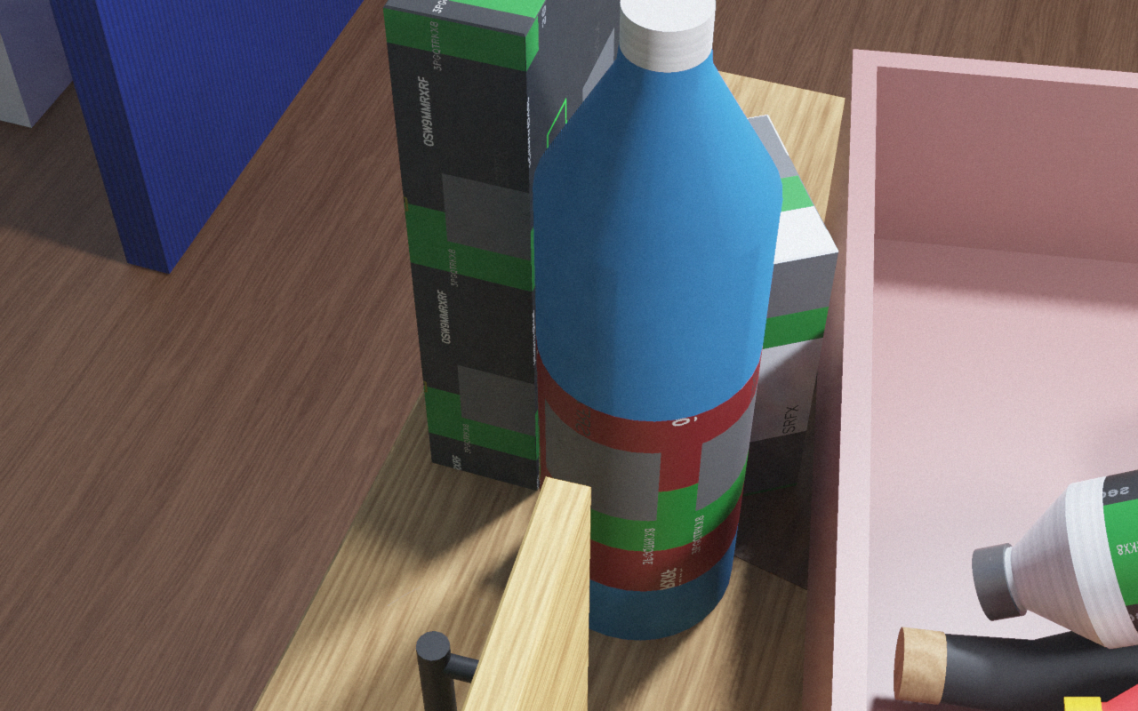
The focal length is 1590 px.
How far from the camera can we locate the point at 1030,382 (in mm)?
803

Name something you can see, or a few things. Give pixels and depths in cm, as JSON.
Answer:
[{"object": "bottle", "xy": [654, 317], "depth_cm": 54.8}]

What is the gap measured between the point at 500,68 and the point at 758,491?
0.900 ft

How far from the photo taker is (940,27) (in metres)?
2.18

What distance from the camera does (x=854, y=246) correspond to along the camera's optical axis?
2.300ft

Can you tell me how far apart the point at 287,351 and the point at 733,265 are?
130.4 cm

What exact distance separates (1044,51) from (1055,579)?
1667 mm

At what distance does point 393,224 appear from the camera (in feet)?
6.31

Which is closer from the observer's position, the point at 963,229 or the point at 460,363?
the point at 460,363

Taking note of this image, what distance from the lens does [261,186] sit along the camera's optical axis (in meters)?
1.97

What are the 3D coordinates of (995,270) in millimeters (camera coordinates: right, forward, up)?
(229, 854, 46)

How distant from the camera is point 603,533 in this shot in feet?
2.14

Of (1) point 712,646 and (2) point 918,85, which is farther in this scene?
(2) point 918,85

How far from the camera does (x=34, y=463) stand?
5.528 feet

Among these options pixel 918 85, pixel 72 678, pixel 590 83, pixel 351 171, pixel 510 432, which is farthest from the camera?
pixel 351 171

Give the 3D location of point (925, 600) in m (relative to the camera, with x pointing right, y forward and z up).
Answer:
(0.161, 0.718, -0.110)

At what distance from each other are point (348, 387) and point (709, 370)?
3.985 feet

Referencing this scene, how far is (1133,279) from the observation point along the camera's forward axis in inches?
33.46
